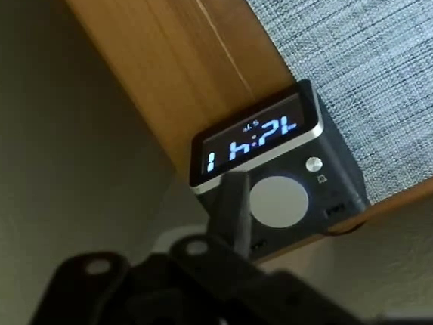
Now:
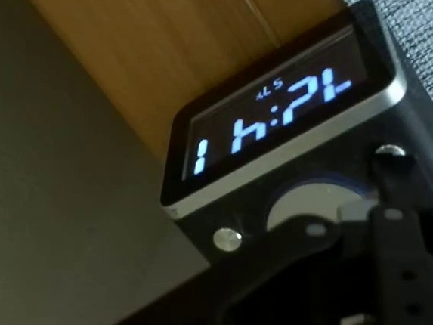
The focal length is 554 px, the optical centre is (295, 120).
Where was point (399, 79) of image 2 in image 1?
[319, 124]
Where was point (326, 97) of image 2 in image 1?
[282, 132]
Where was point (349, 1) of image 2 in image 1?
[297, 78]
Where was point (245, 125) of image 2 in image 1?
[237, 145]
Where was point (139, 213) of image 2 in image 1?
[124, 218]
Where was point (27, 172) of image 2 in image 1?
[46, 179]
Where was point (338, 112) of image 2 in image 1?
[288, 140]
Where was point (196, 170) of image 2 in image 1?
[209, 169]
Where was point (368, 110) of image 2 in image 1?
[303, 139]
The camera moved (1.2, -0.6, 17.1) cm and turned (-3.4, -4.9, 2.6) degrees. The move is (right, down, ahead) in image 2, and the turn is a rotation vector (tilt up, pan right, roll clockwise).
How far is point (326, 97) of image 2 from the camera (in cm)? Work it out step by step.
Same point in image 1: (282, 132)
Lens distortion: small
Corrected for the turn = (282, 132) rotated by (3.4, 4.9, -2.6) degrees = (329, 99)
Disparity in x = 329 - 326 = 3 px, too small to triangulate
Estimated depth ≈ 19.1 cm
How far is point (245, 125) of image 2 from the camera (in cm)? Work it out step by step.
Same point in image 1: (237, 145)
Lens distortion: small
Corrected for the turn = (237, 145) rotated by (3.4, 4.9, -2.6) degrees = (285, 114)
Disparity in x = 285 - 245 = 40 px
Pixels from centre = 285 - 295 = -10 px
Depth = (focal length × move right - pixels from centre × move ahead) / disparity = (554 × 1.2 - (-10) × 17.1) / 40 = (664.8 - (-171)) / 40 = 835.8 / 40 = 20.9 cm
